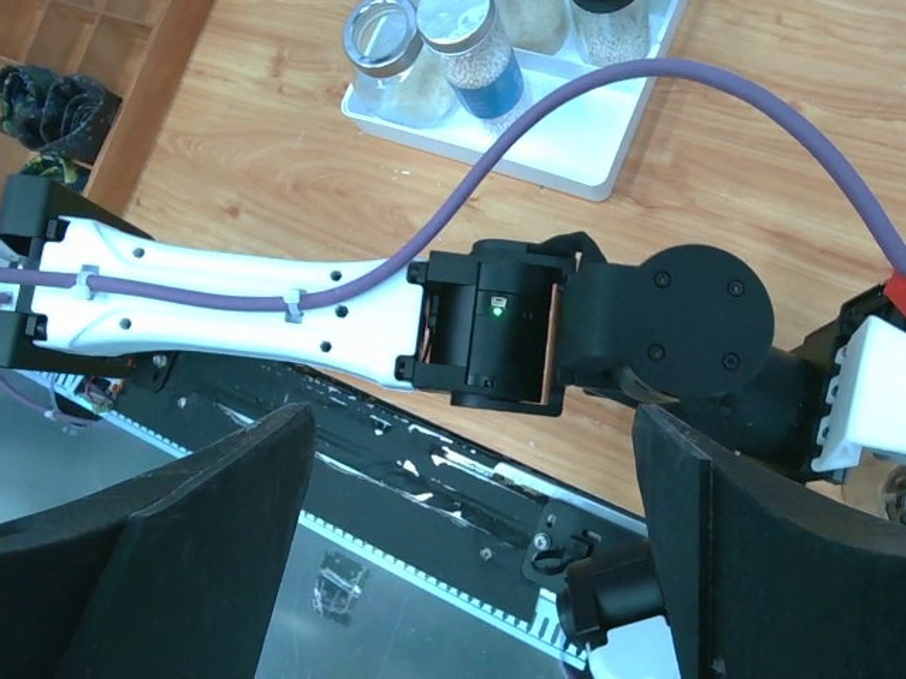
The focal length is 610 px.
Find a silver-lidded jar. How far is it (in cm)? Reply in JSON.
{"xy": [462, 28], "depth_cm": 43.0}
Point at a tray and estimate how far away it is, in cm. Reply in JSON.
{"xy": [569, 154], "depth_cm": 55.4}
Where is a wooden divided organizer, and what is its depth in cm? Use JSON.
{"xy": [119, 41], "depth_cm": 69.3}
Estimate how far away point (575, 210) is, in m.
0.548
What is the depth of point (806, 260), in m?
0.491
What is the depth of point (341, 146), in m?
0.622
